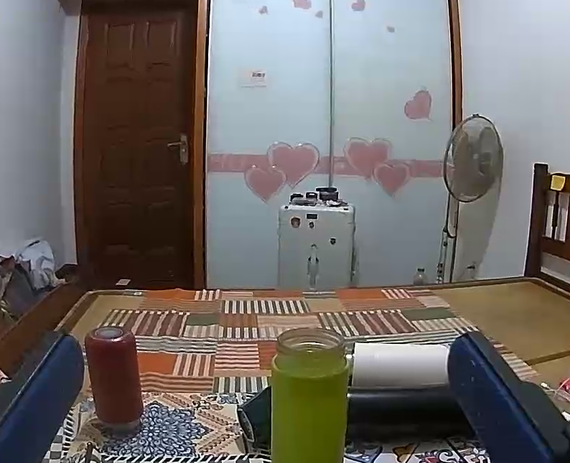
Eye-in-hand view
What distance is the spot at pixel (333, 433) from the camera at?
32.4 centimeters
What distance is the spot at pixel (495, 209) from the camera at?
218.9 centimeters
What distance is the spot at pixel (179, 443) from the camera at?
46.1 centimeters
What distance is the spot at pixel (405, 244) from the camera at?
257.9 centimeters
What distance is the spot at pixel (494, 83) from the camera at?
212.0 centimeters
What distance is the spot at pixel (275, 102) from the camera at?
237.2 centimeters
